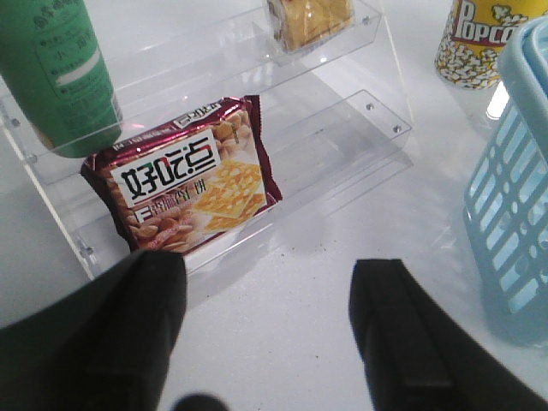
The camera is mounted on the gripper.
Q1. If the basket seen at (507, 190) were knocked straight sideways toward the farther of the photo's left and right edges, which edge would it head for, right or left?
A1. left

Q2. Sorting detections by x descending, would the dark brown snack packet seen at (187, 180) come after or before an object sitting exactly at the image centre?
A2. after

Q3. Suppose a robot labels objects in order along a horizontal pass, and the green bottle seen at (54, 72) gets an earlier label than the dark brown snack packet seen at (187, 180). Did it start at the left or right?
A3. left

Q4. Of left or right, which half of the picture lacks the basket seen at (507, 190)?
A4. left

